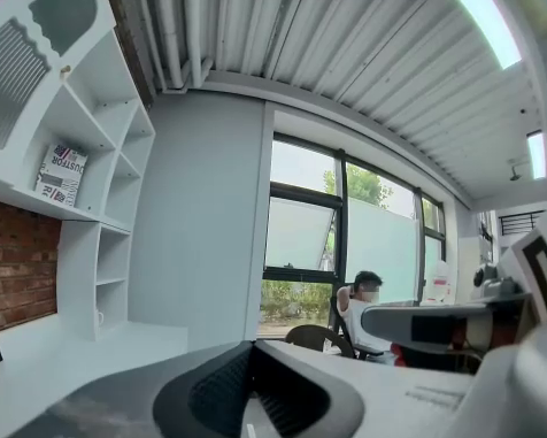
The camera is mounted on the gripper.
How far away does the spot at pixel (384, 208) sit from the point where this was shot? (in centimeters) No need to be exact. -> The depth is 217 cm.
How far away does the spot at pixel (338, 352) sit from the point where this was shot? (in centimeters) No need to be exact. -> The depth is 121 cm.
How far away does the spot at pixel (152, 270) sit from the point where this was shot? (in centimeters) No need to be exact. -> The depth is 95 cm.
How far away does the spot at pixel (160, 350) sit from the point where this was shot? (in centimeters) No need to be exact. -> The depth is 48 cm.
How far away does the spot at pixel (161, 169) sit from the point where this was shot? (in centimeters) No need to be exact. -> The depth is 113 cm.
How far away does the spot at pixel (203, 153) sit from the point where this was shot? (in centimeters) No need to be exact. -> The depth is 127 cm.
